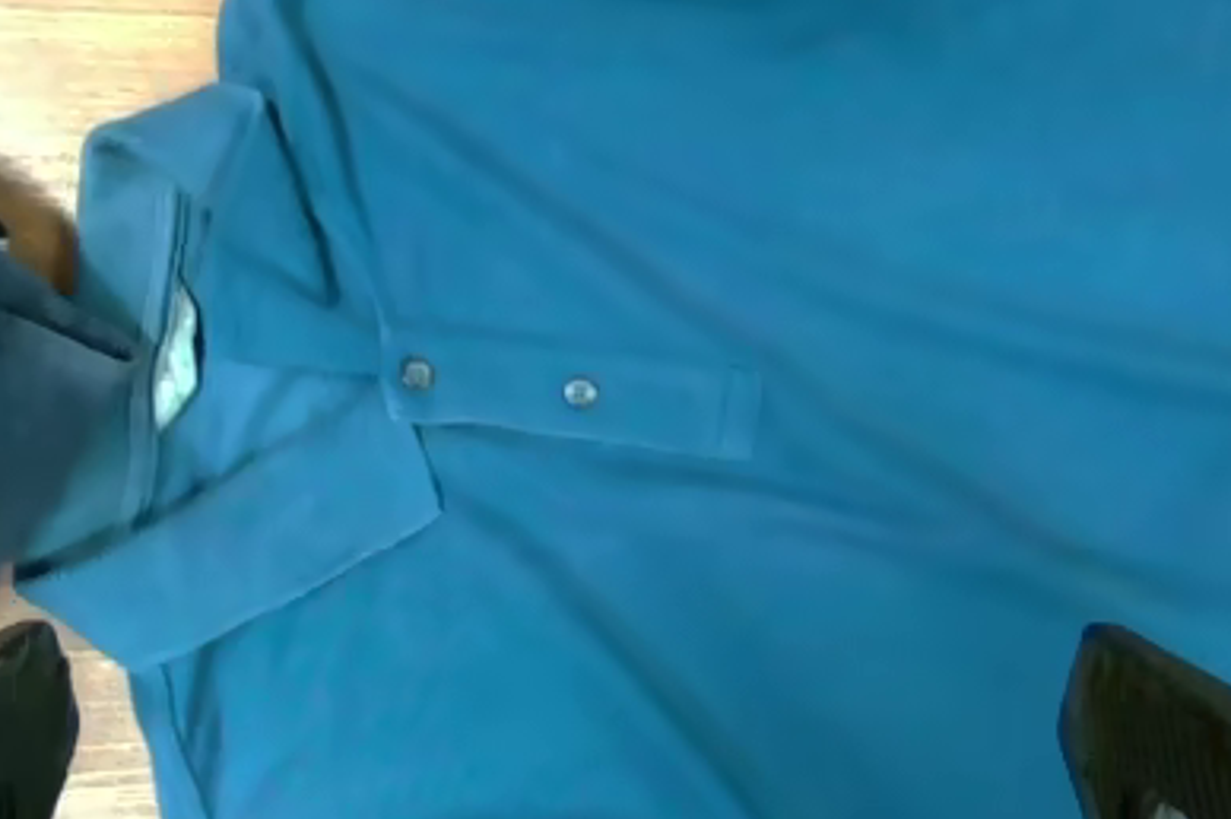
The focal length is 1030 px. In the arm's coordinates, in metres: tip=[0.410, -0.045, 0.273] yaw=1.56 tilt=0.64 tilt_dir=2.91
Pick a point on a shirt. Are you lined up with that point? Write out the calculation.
Shirt: at (893, 249)
Where the gripper would land if lowered straight down: (441, 529)
Error right in the image ≈ 0.179 m
Error up in the image ≈ 0.113 m
Image right, in the arm's axes = (cos(yaw), sin(yaw)) = (cos(1.56), sin(1.56)) = (0.011, 1.000)
Image up, in the arm's axes = (-sin(yaw), cos(yaw)) = (-1.000, 0.011)
Move = error right · image right + error up · image up = 0.179 · (0.011, 1.000) + 0.113 · (-1.000, 0.011) = (-0.111, 0.180) m
Goal = tip + move = (0.410, -0.045) + (-0.111, 0.180) = (0.299, 0.135) m
Distance to move = √((-0.111)² + 0.180²) = 0.211 m
Lined up (within 0.02 m)? 0.211 ≥ 0.02, so no
